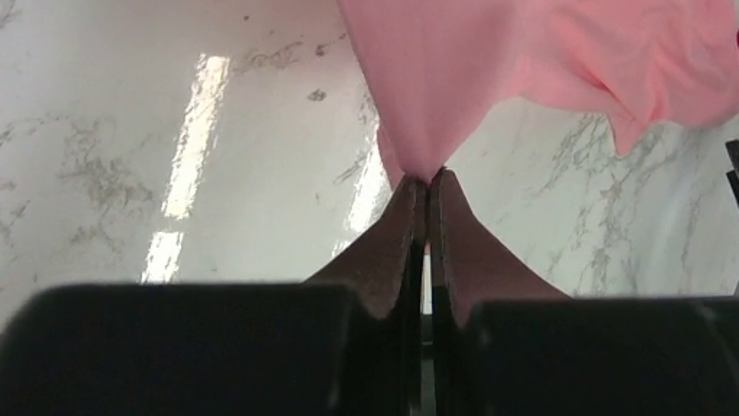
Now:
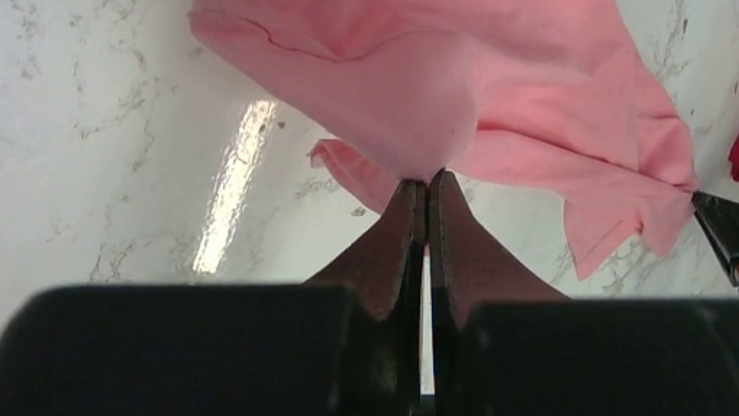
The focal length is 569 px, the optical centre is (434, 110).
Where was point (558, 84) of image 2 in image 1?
out of view
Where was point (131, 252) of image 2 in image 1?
[9, 144]
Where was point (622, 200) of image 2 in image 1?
[623, 91]
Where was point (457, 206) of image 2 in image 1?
on the gripper
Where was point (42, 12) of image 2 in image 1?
out of view
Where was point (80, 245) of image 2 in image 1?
out of view
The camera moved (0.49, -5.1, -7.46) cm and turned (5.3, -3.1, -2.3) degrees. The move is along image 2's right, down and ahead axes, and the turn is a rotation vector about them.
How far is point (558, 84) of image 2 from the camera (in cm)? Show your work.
In image 1: out of view, so can't triangulate
Depth ≈ 46.5 cm
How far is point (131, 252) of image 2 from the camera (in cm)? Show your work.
In image 1: (9, 144)
Lens distortion: small
With the camera's turn undone = (9, 144) rotated by (-5.3, 3.1, 2.3) degrees = (50, 179)
Parallax in x = 50 - 131 = -81 px
Pixels from centre = 50 - 434 = -384 px
Depth = (focal length × move right - pixels from centre × move ahead) / parallax = (569 × 0.49 - (-384) × (-7.46)) / (-81) = (278.81 - 2864.64) / (-81) = -2585.83 / (-81) = 31.9 cm
